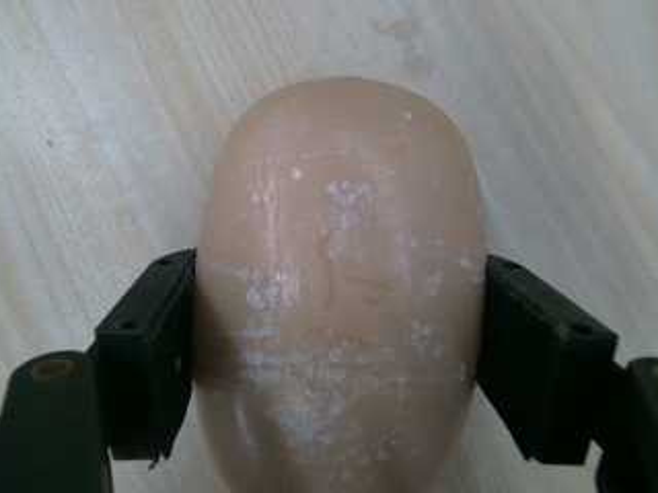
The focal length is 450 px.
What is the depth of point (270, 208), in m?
0.074
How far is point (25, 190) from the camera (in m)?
0.113
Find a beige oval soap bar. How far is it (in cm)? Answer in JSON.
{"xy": [340, 290], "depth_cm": 7.2}
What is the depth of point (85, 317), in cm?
11.4
